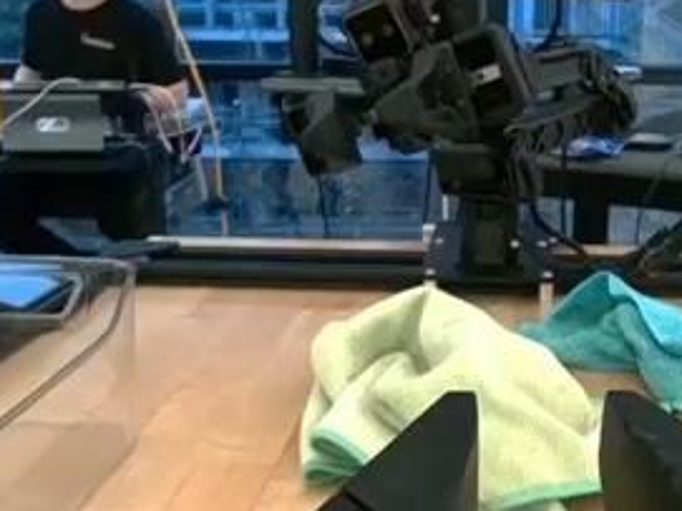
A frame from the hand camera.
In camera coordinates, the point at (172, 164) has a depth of 243.5 cm.
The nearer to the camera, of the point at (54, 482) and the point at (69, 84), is the point at (54, 482).
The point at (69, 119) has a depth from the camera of 224.2 cm.
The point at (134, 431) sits 53.6 cm from the camera.
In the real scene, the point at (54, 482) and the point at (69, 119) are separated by 191.1 cm, point to point.
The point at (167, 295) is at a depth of 80.7 cm.
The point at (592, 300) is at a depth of 63.6 cm.
